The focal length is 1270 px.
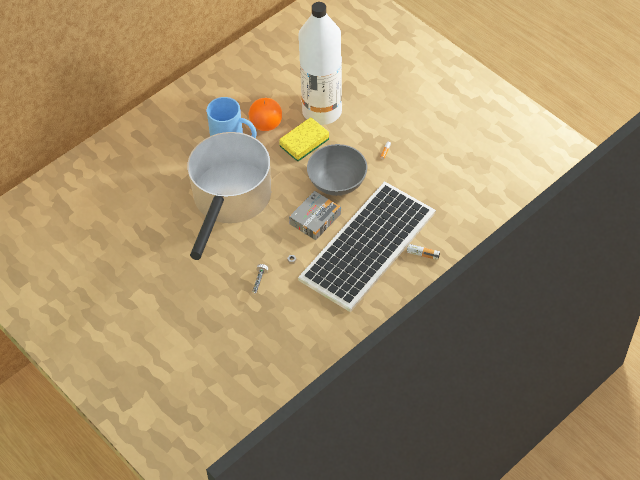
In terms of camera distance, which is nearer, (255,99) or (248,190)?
(248,190)

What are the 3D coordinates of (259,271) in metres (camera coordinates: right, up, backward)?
(-0.121, -0.063, -2.539)

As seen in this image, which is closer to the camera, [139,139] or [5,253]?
[5,253]

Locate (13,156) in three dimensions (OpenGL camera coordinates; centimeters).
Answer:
(-65.4, 17.8, -270.6)

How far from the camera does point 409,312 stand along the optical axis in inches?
77.50

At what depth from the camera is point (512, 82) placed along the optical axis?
375.8 centimetres

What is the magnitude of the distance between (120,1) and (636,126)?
111.1 cm

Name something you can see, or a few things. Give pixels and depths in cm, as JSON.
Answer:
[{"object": "pot", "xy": [228, 181], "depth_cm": 268.9}, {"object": "battery", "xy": [423, 251], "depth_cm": 255.6}]

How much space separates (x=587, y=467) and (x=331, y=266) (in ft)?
3.05

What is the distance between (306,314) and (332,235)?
0.20 metres

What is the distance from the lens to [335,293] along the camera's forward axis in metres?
2.50

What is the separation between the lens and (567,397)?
2996mm

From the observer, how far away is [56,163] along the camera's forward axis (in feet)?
8.97

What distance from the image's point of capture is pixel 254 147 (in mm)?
2659

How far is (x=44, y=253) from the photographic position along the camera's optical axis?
259.5 centimetres

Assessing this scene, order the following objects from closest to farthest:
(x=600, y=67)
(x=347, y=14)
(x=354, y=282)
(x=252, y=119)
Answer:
(x=354, y=282)
(x=252, y=119)
(x=347, y=14)
(x=600, y=67)

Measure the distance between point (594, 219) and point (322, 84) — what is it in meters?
0.68

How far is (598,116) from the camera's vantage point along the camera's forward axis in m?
3.67
